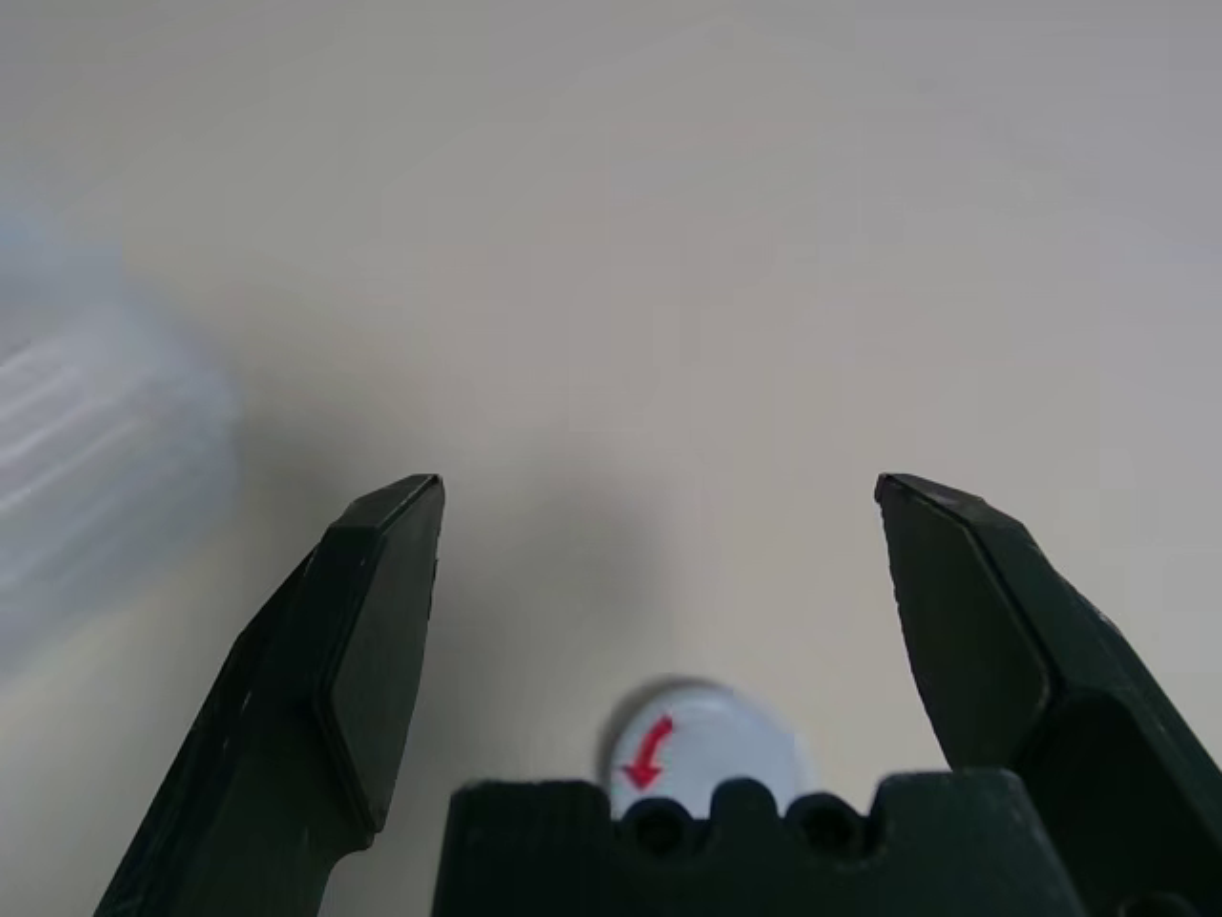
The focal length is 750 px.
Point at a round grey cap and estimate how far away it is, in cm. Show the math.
Position in the image: (699, 751)
Edge pixels: (602, 748), (800, 748)
Size in pixels = 800 - 602 = 198 px
Real size ≈ 5.0 cm
Distance from the camera = focal length * real size / size in pixels = 750 * 5.0 / 198 = 18.9 cm
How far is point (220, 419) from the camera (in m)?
0.208
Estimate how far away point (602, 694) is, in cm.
18.8
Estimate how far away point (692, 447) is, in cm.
23.2
